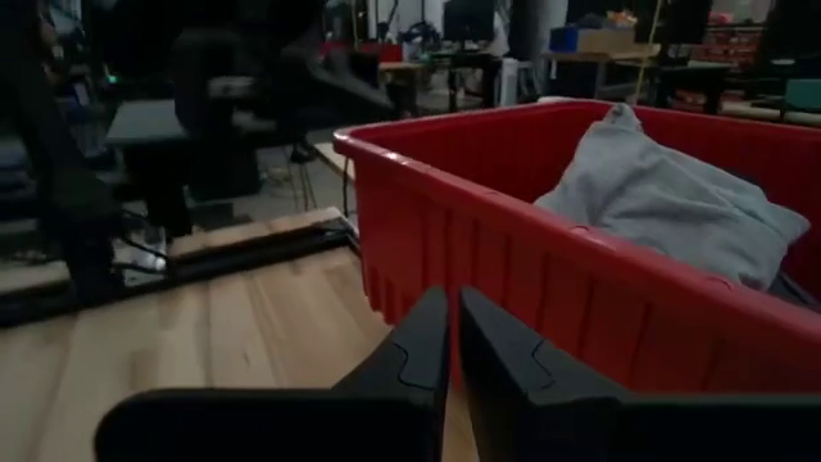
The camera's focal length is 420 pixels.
In a right-to-left scan of the image, is the bin seen at [676, 331] met after or before the midpoint?
Answer: Before.
Would a gripper starting at the right edge of the image have less or more risk of hitting the grey cloth seen at [639, 191] than one at the left edge?
Answer: More.
